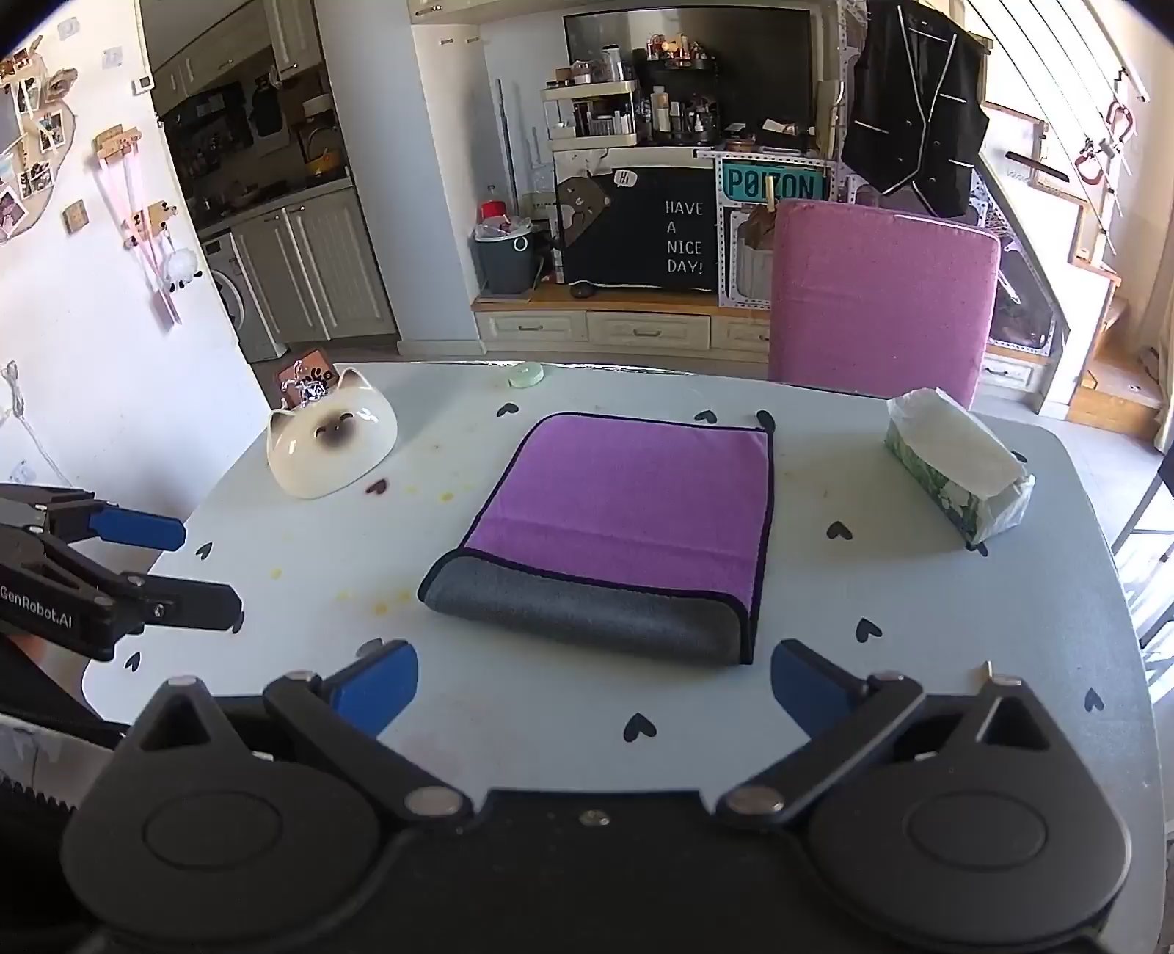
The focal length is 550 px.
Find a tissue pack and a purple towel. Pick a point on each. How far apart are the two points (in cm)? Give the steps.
Tissue pack: pixel (980, 485), depth ≈ 43.7 cm
Purple towel: pixel (621, 531), depth ≈ 54.0 cm
Offset across the image ≈ 35.2 cm
Depth offset = 54.0 − 43.7 = 10.3 cm
Straight-line distance = √(offset across the image² + depth offset²) = √(35.2² + 10.3²) = 36.7 cm
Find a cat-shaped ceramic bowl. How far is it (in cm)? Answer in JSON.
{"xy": [323, 445], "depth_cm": 59.1}
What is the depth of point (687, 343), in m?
2.054
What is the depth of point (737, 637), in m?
0.418
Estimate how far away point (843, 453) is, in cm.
59.0
